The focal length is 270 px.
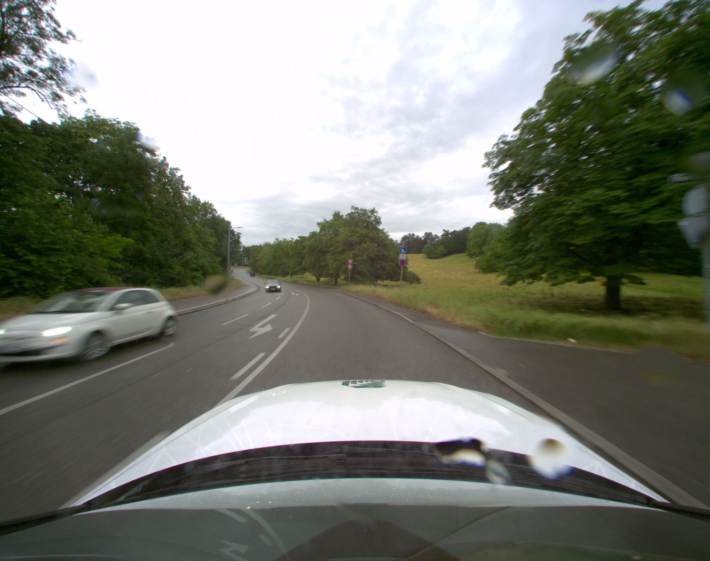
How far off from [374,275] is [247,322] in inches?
1045

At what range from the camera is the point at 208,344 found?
21.6 ft

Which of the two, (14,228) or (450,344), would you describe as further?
(14,228)

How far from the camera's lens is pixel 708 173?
5.44 m

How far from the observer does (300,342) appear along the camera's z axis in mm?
6631

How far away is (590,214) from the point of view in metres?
9.92

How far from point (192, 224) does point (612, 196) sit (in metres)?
45.5

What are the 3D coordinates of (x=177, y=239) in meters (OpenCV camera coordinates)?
(-20.40, -4.38, 29.78)

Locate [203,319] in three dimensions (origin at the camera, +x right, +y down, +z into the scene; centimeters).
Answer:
(-653, 168, 1107)

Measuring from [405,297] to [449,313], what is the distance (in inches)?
183

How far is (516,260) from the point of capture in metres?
12.5

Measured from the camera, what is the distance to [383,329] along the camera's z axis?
809 centimetres

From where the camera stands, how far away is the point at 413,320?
31.1 ft

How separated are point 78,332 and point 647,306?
21.6m

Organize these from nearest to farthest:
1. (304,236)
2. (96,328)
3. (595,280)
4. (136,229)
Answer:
(96,328), (595,280), (136,229), (304,236)

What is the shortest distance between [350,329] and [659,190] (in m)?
10.1

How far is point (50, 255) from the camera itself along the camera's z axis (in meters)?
13.9

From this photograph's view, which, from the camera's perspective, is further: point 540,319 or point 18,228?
point 18,228

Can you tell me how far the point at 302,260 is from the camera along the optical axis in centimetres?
5758

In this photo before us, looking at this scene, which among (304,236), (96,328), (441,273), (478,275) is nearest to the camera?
(96,328)

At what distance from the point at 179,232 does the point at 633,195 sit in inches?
1576

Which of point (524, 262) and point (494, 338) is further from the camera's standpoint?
point (524, 262)

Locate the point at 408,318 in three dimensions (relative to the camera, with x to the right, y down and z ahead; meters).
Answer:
(1.81, 1.46, 9.84)
